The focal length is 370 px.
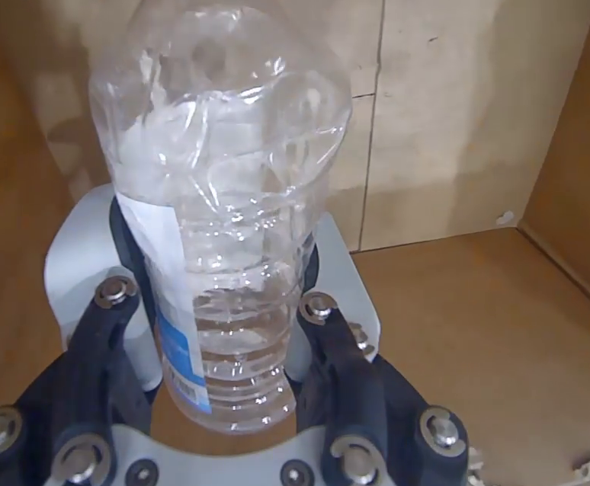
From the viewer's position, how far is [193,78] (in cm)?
7.2

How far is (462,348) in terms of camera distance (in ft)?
0.694

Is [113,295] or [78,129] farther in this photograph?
[78,129]

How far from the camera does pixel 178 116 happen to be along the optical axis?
0.239 ft

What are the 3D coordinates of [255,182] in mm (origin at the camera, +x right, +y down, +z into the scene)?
(-9, -14, 84)

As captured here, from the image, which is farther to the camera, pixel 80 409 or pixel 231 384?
pixel 231 384

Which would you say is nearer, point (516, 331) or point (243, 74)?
point (243, 74)

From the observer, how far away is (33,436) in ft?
0.212

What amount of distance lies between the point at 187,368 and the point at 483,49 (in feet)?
0.686

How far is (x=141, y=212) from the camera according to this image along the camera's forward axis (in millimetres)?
86

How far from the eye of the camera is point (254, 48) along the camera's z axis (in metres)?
0.075

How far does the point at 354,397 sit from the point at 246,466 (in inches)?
1.03

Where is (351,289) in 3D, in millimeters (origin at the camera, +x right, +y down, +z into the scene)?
(16, 13, 111)

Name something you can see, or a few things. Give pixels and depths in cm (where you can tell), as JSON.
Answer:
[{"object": "open cardboard box", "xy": [511, 43], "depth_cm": 19.8}, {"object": "clear plastic water bottle", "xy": [222, 120]}, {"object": "label", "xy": [172, 338], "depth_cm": 11.2}]

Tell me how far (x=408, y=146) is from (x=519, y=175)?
8.2cm

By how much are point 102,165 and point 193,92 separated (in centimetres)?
14.8

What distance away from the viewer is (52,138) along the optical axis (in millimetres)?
171

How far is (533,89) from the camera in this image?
0.713ft
